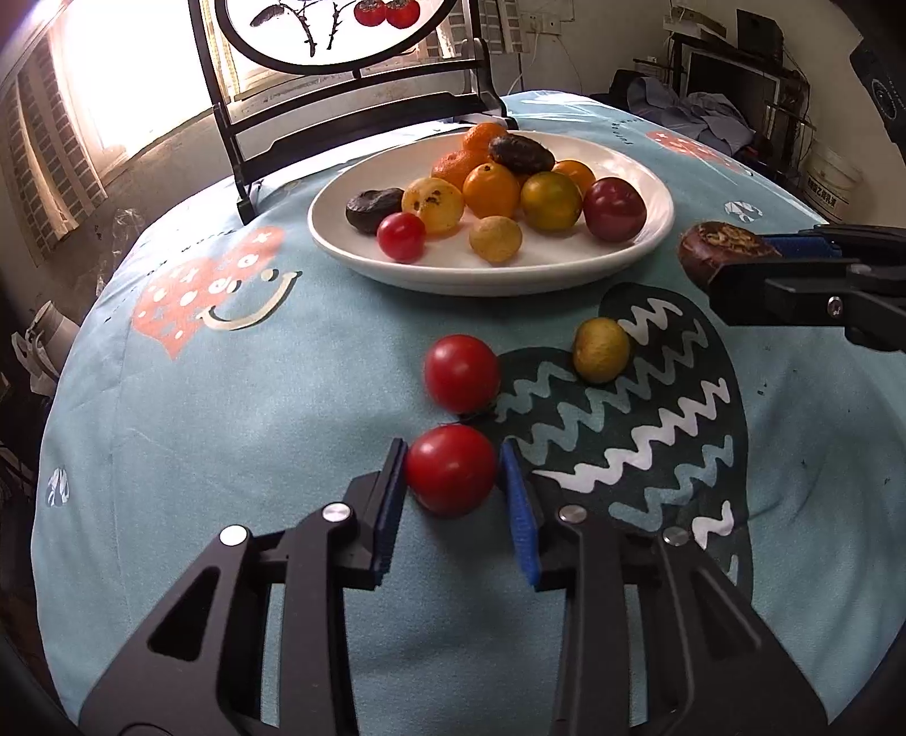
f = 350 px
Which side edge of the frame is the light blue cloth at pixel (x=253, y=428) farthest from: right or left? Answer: right
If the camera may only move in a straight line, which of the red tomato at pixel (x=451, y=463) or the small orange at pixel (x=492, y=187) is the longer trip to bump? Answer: the small orange
